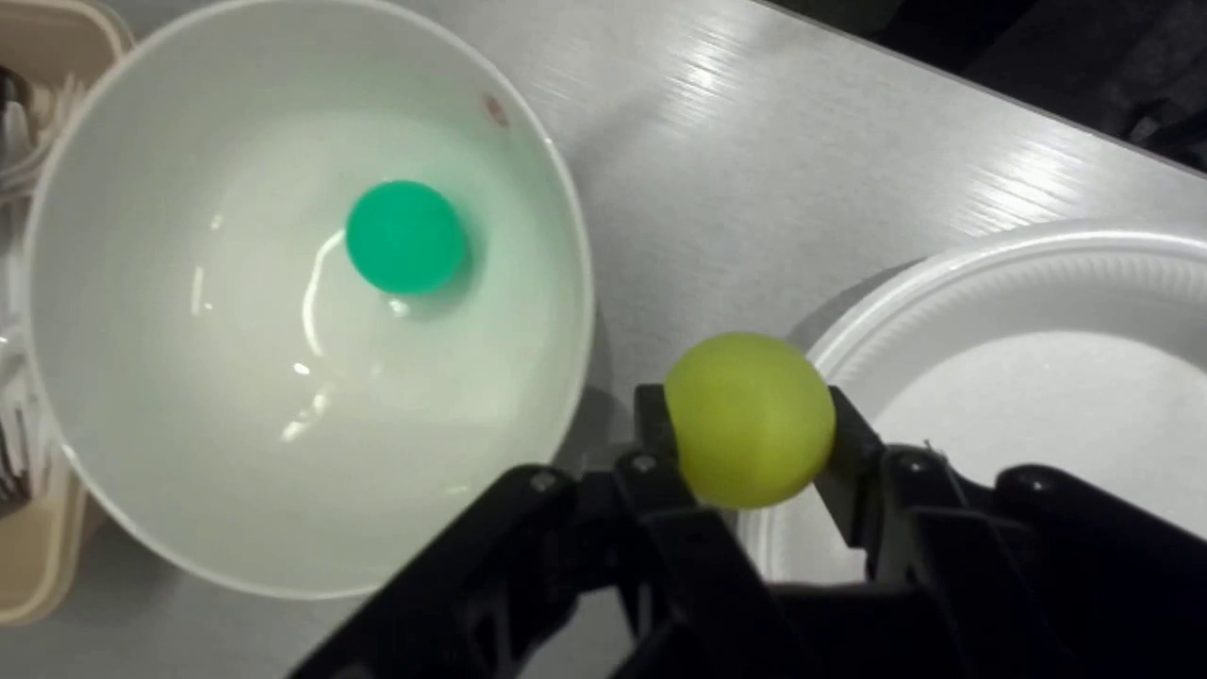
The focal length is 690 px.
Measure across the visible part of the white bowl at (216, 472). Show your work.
Real span ≈ 17.8 cm
Opposite edges: (69, 455), (534, 114)
Span in pixels = √((534 - 69)² + (455 - 114)²) = 577 px
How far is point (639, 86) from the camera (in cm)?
26.8
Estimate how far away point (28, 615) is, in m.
0.246
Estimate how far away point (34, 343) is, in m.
0.216
